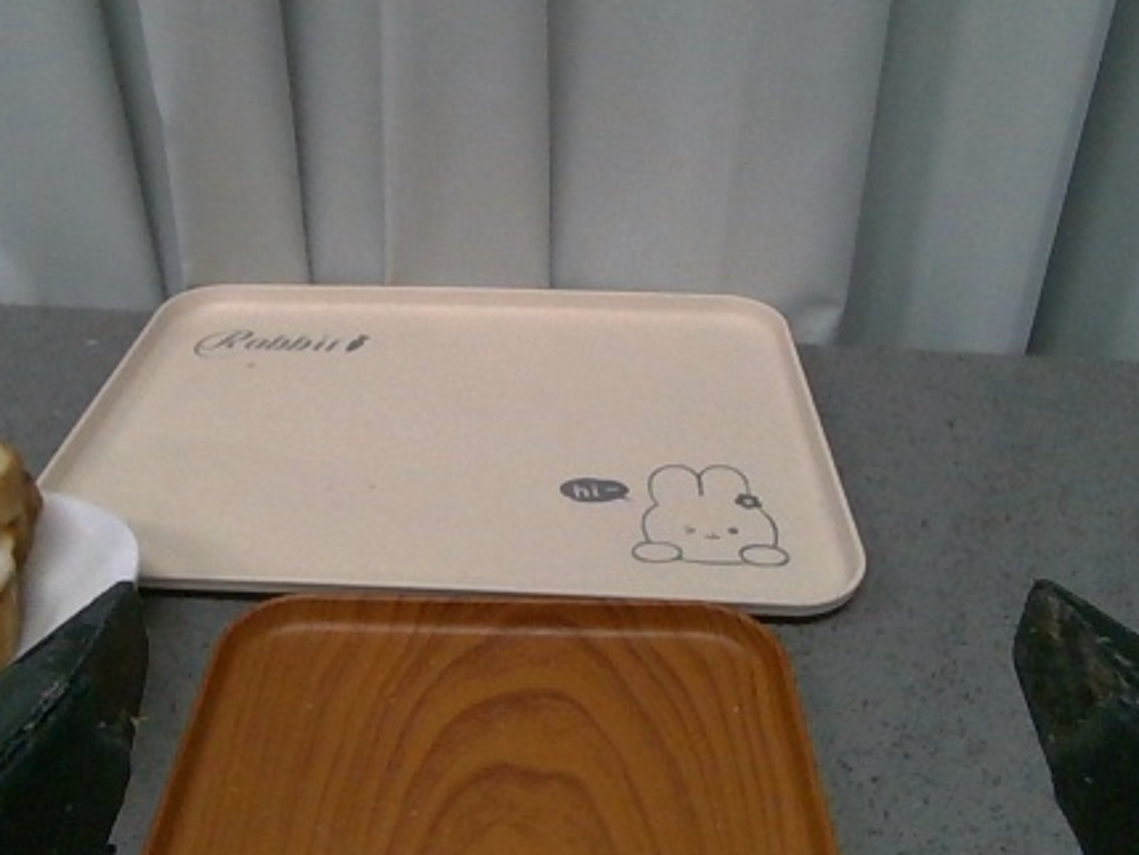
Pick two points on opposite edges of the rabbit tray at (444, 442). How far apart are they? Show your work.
True span: about 38.2 cm
Edge pixels: (75, 426), (831, 459)
Apparent span = sqrt((831 - 75)^2 + (459 - 426)^2) = 757 px
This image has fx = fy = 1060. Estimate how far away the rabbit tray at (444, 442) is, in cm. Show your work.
Distance from the camera = focal length * true span / apparent span = 1060 * 38.2 / 757 = 53.5 cm
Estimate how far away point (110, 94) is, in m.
0.607
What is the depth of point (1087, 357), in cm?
63.3
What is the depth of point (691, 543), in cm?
47.4
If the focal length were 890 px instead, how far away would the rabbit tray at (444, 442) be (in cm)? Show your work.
Distance from the camera = focal length * true span / apparent span = 890 * 38.2 / 757 = 44.9 cm
